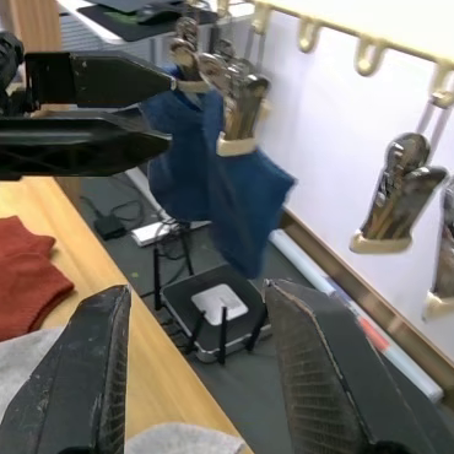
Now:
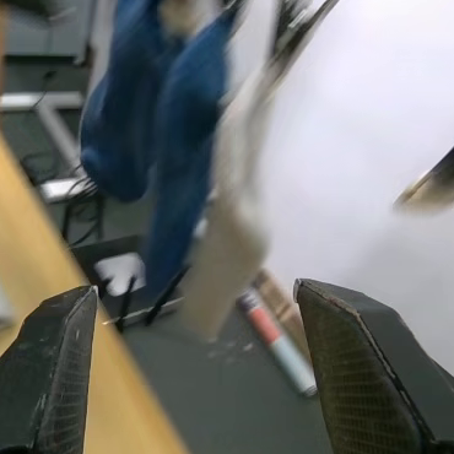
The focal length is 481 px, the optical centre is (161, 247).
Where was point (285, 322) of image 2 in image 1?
[392, 331]
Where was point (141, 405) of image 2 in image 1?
[219, 426]
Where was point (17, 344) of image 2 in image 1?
on the gripper
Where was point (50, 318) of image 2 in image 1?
on the gripper
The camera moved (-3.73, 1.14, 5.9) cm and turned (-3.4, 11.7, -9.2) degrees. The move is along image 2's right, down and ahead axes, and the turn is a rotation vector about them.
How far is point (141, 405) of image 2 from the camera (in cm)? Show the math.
Match in image 1: (219, 426)
Lens distortion: small
Corrected for the turn = (219, 426) rotated by (3.4, -11.7, 9.2) degrees = (94, 394)
Disparity in x = 94 - 141 = -47 px
Pixels from centre = 94 - 161 = -67 px
Depth = (focal length * move right - pixels from centre * move ahead) / disparity = (481 * (-3.73) - (-67) * 5.9) / (-47) = (-1794.13 - (-395.3)) / (-47) = -1398.83 / (-47) = 29.8 cm
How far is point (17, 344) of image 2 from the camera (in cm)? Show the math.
Match in image 1: it moves with the camera, so can't triangulate
Depth by eye ~ 7.6 cm
